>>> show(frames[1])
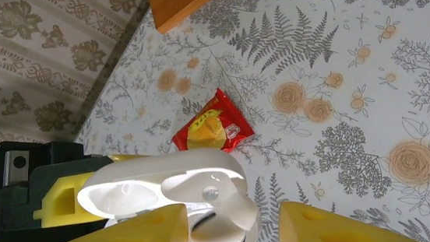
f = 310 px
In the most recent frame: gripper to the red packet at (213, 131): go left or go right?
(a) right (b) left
b
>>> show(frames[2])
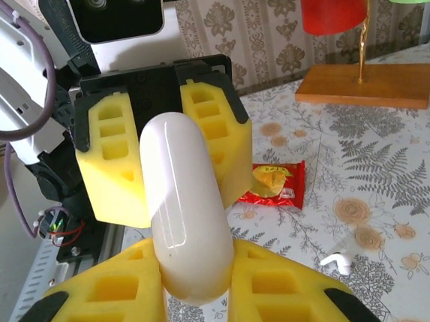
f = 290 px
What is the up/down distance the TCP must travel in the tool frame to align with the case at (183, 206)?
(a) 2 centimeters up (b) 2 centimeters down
a
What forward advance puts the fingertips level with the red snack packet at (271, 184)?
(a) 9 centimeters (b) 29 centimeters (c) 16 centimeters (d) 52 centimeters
b
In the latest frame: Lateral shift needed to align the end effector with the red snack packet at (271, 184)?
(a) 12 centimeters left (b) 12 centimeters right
b
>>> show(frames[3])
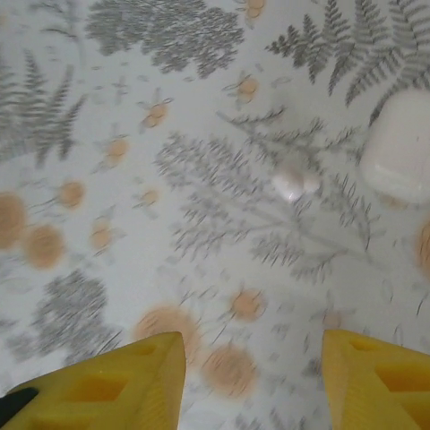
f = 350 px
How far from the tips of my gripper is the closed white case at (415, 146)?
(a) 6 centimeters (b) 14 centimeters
b
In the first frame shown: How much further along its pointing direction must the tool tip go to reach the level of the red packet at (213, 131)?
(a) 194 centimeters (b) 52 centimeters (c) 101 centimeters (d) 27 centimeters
d
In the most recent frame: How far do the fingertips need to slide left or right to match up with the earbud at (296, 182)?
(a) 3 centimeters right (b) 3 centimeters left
a
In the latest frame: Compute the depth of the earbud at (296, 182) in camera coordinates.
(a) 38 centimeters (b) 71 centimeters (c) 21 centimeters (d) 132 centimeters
c
